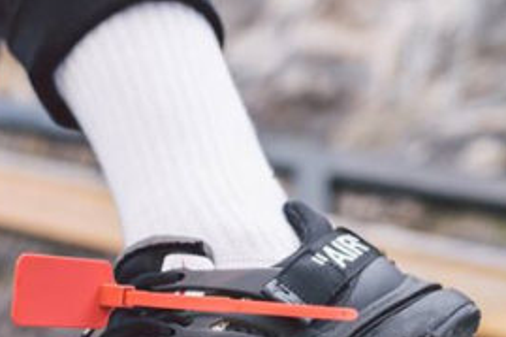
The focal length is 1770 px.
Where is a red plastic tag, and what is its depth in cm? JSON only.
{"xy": [102, 294], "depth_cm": 90.2}
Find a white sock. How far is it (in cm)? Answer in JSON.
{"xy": [175, 134], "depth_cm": 91.5}
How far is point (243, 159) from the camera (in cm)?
92.4
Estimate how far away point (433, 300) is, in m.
0.918
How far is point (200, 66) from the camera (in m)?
0.917
